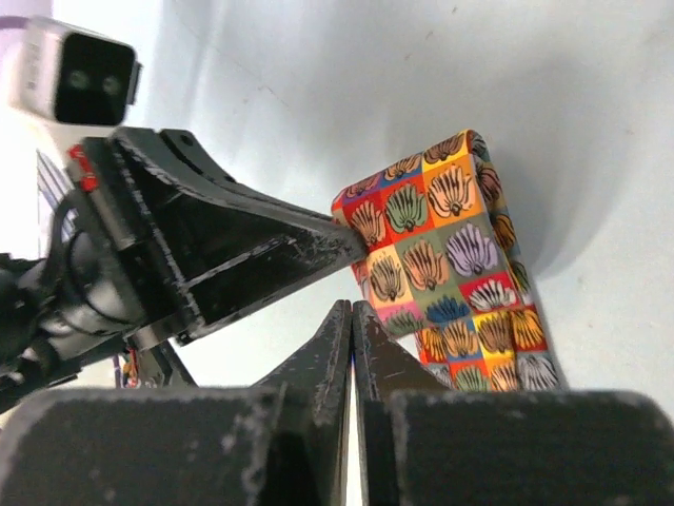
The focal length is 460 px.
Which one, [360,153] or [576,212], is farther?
[360,153]

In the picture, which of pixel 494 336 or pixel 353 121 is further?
pixel 353 121

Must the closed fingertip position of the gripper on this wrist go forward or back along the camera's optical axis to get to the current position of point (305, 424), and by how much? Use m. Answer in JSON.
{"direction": "back", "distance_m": 0.108}

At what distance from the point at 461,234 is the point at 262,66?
0.194 m

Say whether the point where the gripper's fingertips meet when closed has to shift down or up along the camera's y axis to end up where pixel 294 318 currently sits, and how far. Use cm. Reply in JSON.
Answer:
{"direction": "down", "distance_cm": 2.9}

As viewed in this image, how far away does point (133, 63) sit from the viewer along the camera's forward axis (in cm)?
23.3

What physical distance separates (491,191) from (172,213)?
0.453 feet

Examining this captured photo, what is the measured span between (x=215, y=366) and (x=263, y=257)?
10.20 inches

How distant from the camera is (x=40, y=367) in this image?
0.860 feet

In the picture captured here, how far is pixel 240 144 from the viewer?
32.6 cm

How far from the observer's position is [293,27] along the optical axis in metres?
0.268

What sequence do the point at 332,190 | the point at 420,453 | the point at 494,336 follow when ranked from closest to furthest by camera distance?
1. the point at 420,453
2. the point at 494,336
3. the point at 332,190

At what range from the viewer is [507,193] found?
0.653 ft

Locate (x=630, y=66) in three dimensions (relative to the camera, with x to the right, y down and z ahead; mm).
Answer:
(105, -67, 158)

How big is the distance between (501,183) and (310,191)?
0.126m

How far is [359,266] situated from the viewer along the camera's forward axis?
197mm

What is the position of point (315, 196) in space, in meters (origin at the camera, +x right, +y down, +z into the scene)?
(-0.013, -0.035, 0.285)

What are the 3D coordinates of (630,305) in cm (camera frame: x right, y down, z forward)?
(11.6, 2.1, 17.4)

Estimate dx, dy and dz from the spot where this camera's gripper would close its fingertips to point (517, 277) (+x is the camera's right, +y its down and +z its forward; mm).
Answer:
(67, -8, 27)

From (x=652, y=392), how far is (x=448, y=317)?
0.086m

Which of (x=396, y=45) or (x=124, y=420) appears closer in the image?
(x=124, y=420)

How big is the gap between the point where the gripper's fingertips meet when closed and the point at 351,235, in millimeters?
49

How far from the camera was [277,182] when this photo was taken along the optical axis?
308mm

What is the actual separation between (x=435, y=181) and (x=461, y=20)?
0.269 ft

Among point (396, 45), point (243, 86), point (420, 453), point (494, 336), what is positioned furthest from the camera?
point (243, 86)

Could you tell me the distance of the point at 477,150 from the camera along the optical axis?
6.71 inches

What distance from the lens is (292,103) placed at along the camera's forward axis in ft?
0.925
